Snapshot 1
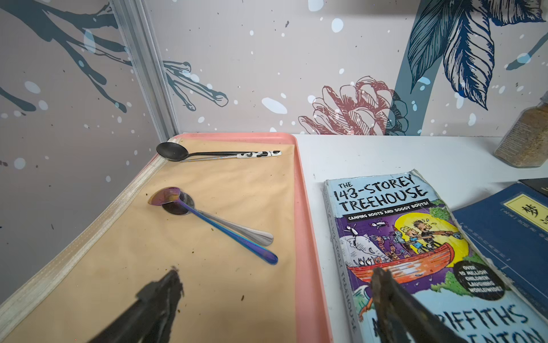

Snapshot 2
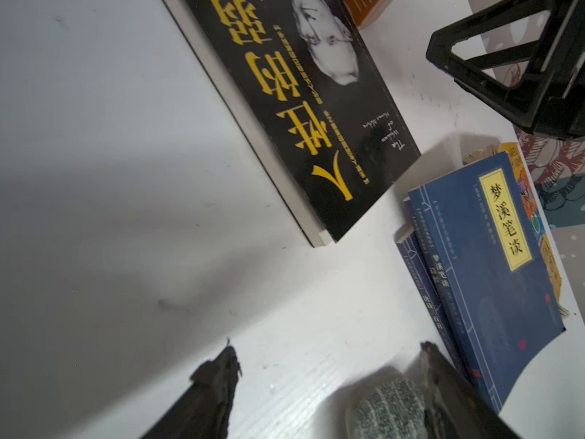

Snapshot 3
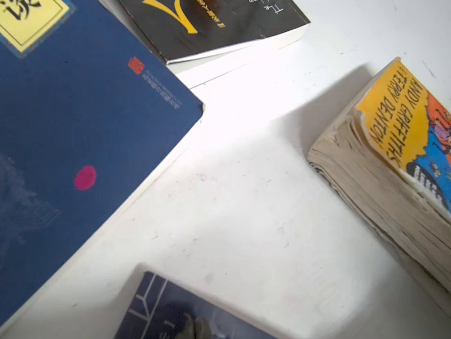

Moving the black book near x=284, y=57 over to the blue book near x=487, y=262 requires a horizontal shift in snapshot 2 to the right.
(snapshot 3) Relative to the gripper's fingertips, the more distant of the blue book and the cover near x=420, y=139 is the cover.
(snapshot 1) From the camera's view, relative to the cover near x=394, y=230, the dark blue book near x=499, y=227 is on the right.
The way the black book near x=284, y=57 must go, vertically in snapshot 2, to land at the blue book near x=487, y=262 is down.
